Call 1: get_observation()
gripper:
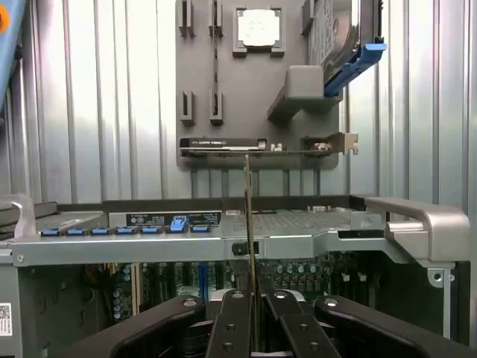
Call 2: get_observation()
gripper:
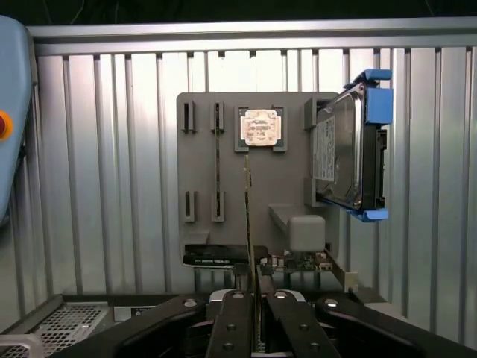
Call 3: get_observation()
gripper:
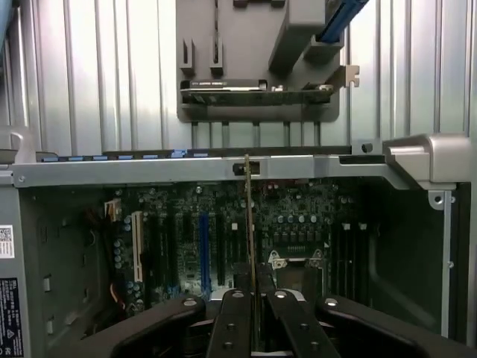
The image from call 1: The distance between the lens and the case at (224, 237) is 21.8 cm.
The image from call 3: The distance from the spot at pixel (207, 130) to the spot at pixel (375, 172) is 21.9 cm.
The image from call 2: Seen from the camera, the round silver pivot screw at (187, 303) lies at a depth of 10.0 cm.
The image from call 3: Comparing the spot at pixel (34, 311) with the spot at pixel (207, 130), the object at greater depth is the spot at pixel (207, 130).
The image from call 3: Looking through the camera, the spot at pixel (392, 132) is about 38.4 cm away.
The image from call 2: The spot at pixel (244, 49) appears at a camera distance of 37.3 cm.
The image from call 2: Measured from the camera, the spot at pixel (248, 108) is 35.6 cm away.
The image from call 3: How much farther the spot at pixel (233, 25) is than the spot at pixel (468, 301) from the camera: 14.1 cm.
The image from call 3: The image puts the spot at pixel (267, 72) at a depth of 36.8 cm.
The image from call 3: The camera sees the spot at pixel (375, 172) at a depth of 23.3 cm.
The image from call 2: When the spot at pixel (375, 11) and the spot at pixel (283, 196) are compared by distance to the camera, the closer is the spot at pixel (283, 196).
